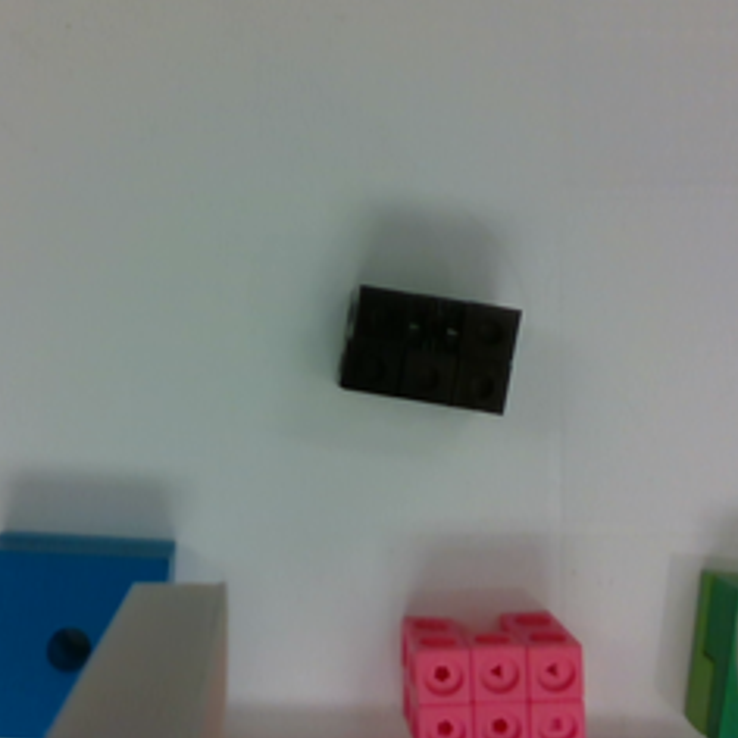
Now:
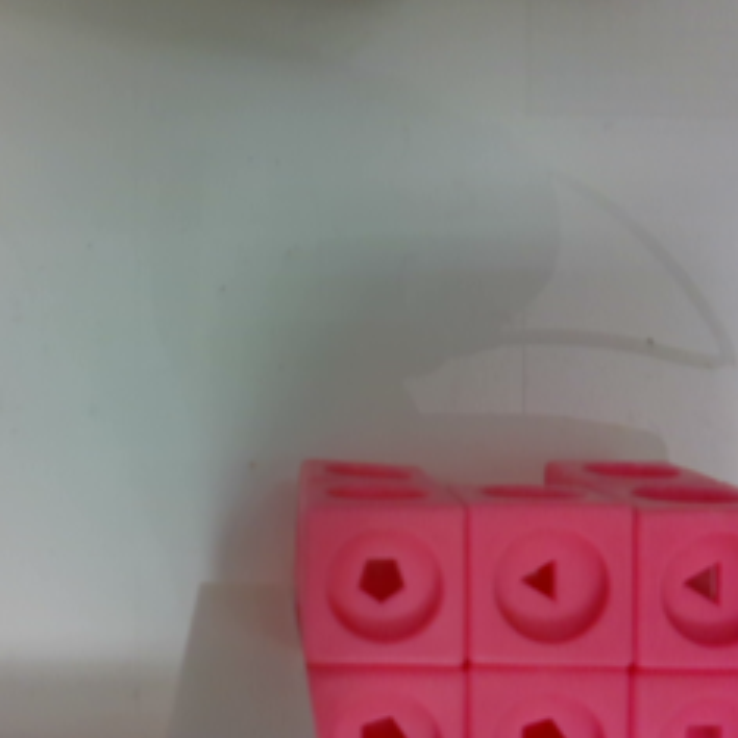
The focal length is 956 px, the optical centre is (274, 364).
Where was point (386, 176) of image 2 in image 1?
[450, 485]
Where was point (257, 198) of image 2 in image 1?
[397, 495]
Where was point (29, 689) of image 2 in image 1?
[309, 694]
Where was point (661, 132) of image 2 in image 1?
[565, 466]
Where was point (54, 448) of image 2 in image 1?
[317, 597]
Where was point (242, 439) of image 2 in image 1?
[392, 594]
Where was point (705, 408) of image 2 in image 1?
[584, 581]
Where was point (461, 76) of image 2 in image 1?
[481, 444]
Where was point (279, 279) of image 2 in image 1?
[407, 528]
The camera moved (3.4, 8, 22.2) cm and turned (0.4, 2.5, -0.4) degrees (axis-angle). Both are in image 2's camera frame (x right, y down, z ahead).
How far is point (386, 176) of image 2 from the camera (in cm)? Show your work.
Match in image 1: (450, 485)
Lens distortion: small
Corrected for the turn = (450, 485) rotated by (-0.4, -2.5, 0.4) degrees = (406, 492)
Parallax in y = 492 − 176 = 316 px
Pixels from centre = 492 − 364 = 128 px
Depth = (focal length × move down − pixels from centre × move ahead) ÷ parallax = (956 × 8 − 128 × 22.2) ÷ 316 = (7648 − 2841.6) ÷ 316 = 4806.4 ÷ 316 = 15.2 cm
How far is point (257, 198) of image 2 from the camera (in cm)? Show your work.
Match in image 1: (397, 495)
Lens distortion: small
Corrected for the turn = (397, 495) rotated by (-0.4, -2.5, 0.4) degrees = (354, 502)
Parallax in y = 502 − 198 = 304 px
Pixels from centre = 502 − 364 = 138 px
Depth = (focal length × move down − pixels from centre × move ahead) ÷ parallax = (956 × 8 − 138 × 22.2) ÷ 304 = (7648 − 3063.6) ÷ 304 = 4584.4 ÷ 304 = 15.1 cm
